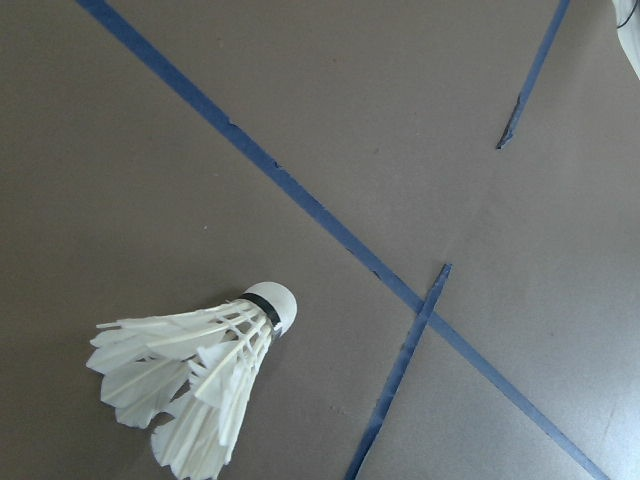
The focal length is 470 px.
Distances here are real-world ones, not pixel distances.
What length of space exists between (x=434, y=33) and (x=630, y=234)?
12.39 inches

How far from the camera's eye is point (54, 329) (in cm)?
19.3

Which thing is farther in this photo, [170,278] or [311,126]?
[311,126]

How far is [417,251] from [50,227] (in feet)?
0.70

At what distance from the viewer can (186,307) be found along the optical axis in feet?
0.73

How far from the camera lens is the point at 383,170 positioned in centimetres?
30.2

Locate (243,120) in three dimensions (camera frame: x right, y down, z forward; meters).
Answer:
(-0.040, -0.068, 0.249)

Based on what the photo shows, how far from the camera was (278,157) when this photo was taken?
25.9 centimetres

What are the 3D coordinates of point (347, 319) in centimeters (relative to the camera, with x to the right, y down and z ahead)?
(1.6, 4.1, 27.5)

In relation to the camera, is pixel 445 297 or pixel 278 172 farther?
pixel 445 297

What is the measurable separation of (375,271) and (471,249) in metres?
0.09

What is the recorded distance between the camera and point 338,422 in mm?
266

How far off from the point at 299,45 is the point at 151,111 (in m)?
0.10

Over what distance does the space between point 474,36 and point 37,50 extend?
30.5 cm

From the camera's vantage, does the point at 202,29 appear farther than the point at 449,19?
No

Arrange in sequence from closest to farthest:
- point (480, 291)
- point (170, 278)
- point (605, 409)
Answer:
point (170, 278) < point (480, 291) < point (605, 409)

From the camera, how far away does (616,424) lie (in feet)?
1.45

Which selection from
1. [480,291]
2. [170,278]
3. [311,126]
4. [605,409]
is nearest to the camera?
[170,278]

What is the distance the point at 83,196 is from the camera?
0.20 metres

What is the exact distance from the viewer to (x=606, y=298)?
1.475 ft

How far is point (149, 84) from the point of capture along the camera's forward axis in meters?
0.22

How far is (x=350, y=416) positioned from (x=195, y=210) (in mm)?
145

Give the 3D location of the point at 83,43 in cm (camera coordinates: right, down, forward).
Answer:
(-10.5, -9.1, 20.8)
